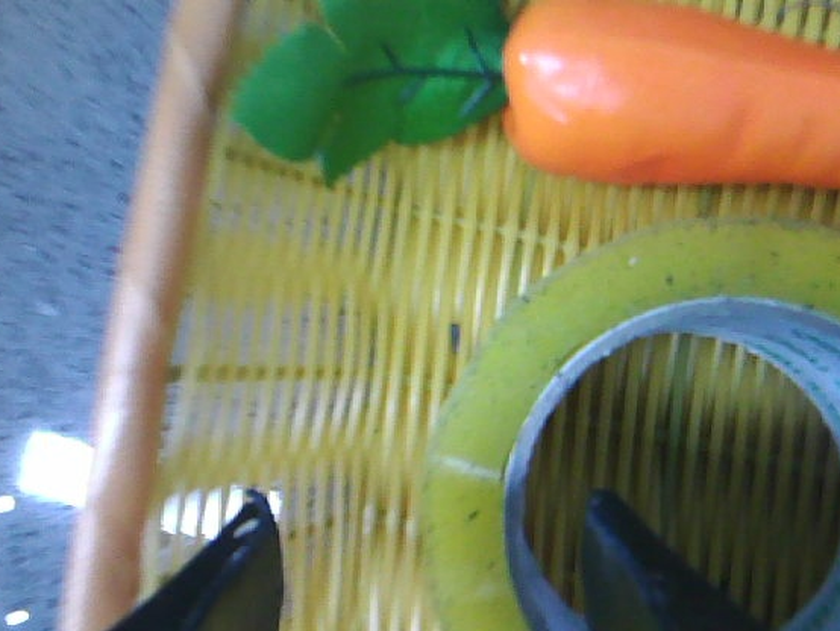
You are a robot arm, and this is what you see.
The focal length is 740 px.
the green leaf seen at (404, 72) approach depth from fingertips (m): 0.085
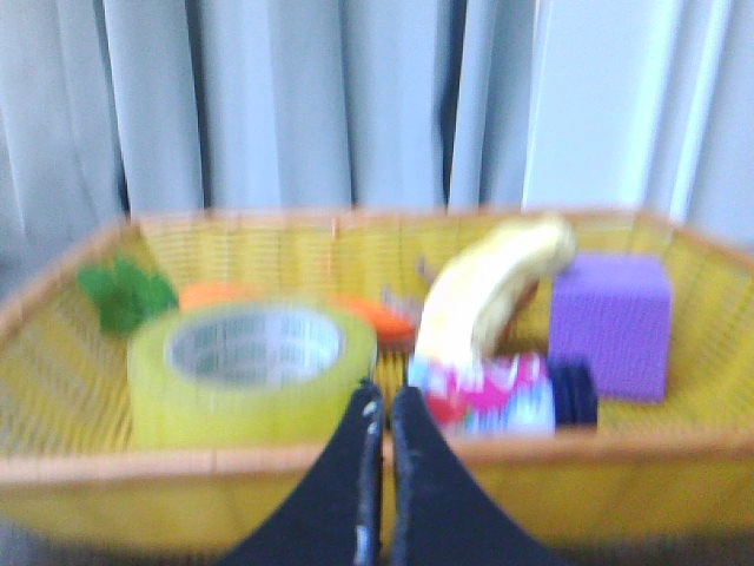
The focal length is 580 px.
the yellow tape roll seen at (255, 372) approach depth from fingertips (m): 0.178
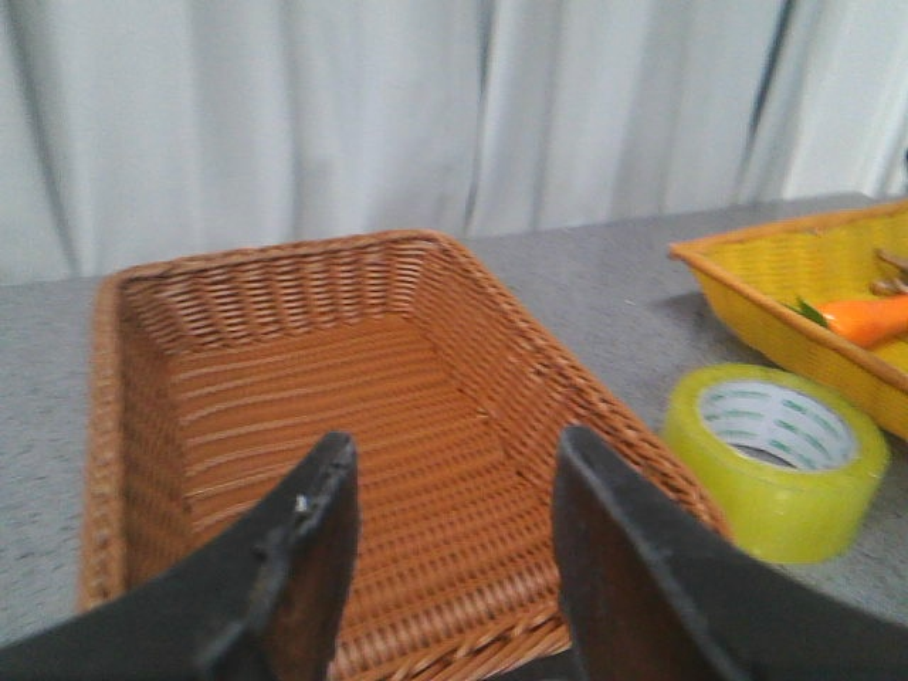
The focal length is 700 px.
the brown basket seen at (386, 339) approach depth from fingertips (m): 0.359
